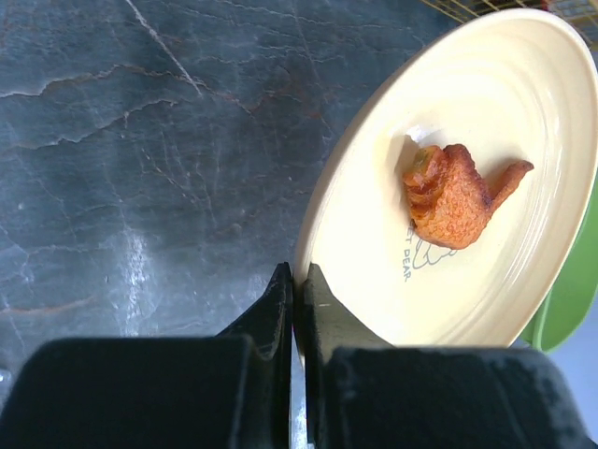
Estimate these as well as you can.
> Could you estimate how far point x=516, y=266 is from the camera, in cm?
23.4 cm.
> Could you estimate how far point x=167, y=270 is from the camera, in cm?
19.9 cm.
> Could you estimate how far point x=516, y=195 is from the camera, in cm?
21.7 cm.
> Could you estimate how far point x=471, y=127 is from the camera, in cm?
17.1 cm.
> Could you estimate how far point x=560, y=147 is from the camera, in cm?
20.4 cm.
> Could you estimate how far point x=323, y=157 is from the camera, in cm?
25.4 cm.
